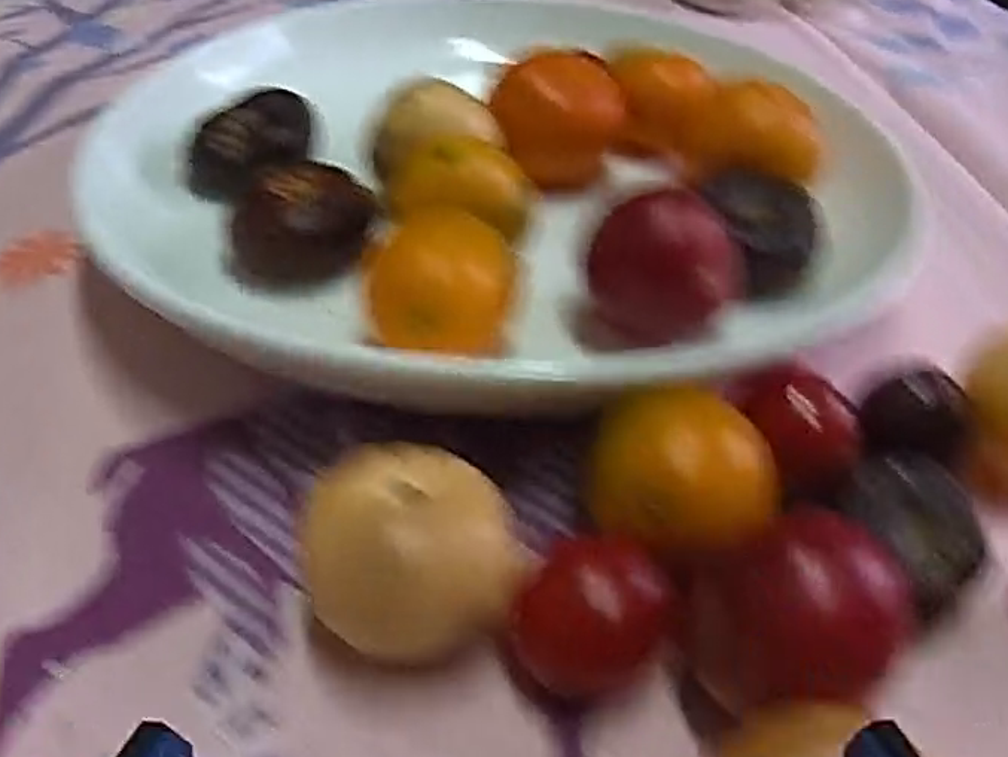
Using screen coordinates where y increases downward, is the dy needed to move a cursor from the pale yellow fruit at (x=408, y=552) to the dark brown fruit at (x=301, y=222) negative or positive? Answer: Negative.
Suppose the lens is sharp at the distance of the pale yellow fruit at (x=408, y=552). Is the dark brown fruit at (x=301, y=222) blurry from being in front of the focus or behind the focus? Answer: Behind the focus.
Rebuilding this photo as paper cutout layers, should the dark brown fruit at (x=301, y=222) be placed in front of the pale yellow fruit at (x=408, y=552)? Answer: No.
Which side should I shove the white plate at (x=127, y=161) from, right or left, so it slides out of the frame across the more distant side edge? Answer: Left.
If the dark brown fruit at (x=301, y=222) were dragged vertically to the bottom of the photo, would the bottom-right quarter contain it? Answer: No.
